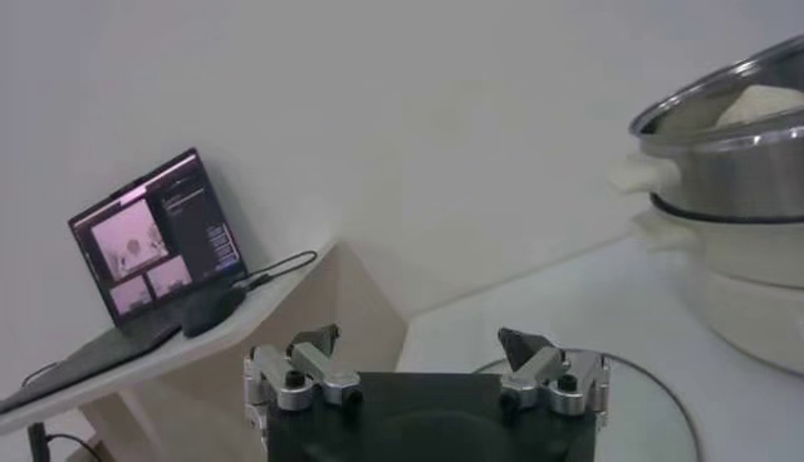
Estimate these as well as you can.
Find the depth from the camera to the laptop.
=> 821mm
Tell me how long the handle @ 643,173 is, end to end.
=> 57mm
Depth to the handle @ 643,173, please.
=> 347mm
